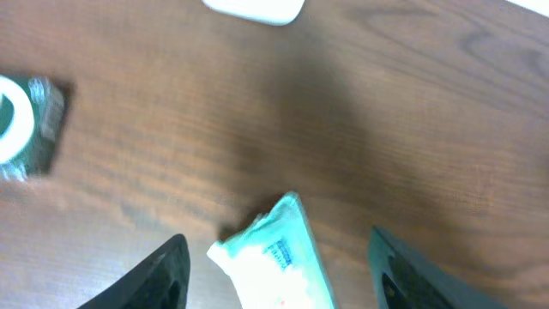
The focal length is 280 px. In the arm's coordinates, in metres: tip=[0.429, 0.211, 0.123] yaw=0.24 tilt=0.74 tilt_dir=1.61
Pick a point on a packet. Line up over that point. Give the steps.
Packet: pixel (268, 257)
Spot straight below the gripper: (246, 246)
Gap right in the image ≈ 0.015 m
Gap up in the image ≈ -0.008 m
Image right, in the arm's axes = (cos(yaw), sin(yaw)) = (cos(0.24), sin(0.24)) = (0.971, 0.238)
Image up, in the arm's axes = (-sin(yaw), cos(yaw)) = (-0.238, 0.971)
Move = gap right × image right + gap up × image up = 0.015 × (0.971, 0.238) + (-0.008) × (-0.238, 0.971) = (0.016, -0.004) m
Goal = tip + move = (0.429, 0.211) + (0.016, -0.004) = (0.445, 0.207) m
Length of the move = √(0.016² + (-0.004)²) = 0.016 m
Lined up to begin with (within 0.02 m)? 0.016 < 0.02, so yes
